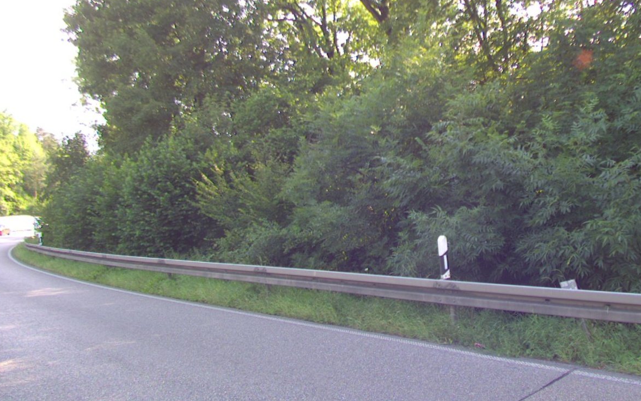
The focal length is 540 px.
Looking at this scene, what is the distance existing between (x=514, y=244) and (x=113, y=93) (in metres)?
26.7

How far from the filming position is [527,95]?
32.6 ft

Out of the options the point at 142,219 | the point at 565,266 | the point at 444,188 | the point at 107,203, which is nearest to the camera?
the point at 565,266

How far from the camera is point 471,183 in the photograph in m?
8.59

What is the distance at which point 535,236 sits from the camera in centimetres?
699

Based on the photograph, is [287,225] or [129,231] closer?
[287,225]

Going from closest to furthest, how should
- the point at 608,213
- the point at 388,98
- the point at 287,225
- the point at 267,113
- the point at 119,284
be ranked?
the point at 608,213
the point at 388,98
the point at 119,284
the point at 287,225
the point at 267,113

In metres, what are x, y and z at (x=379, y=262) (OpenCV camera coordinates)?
(1.36, 1.37, 12.30)

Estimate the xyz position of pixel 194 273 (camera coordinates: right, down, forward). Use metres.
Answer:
(-2.59, 1.48, 11.58)

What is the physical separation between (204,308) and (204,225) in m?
7.67

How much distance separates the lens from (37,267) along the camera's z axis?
71.5ft

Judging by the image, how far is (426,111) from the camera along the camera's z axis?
10.6m

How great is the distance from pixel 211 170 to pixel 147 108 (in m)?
9.61

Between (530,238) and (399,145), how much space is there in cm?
391

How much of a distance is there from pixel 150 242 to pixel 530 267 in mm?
13771

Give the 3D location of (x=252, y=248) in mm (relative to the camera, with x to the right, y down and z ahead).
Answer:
(-1798, 1258, 14779)

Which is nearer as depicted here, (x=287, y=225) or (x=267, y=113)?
(x=287, y=225)

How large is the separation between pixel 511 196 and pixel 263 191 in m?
8.84

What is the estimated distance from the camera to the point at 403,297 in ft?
24.1

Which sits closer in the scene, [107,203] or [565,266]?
[565,266]

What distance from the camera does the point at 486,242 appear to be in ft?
24.8

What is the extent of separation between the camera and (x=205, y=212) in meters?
15.9

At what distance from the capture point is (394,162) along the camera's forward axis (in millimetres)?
8650
